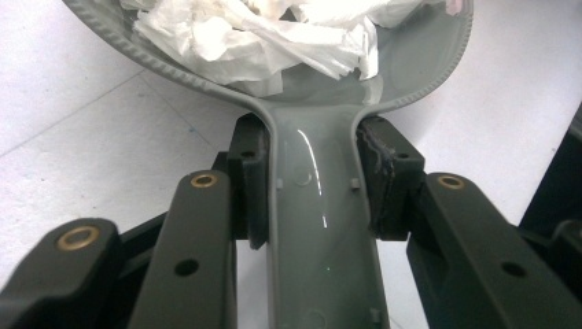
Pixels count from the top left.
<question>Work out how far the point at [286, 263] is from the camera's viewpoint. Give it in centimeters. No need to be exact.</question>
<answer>8 cm</answer>
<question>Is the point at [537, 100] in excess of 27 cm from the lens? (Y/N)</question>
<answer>N</answer>
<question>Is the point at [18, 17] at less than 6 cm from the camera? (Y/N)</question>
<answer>N</answer>
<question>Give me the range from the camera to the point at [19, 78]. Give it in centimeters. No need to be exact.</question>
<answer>14 cm</answer>
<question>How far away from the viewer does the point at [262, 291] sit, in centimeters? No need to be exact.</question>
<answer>12 cm</answer>
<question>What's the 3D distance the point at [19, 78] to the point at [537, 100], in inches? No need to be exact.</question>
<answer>12 in</answer>
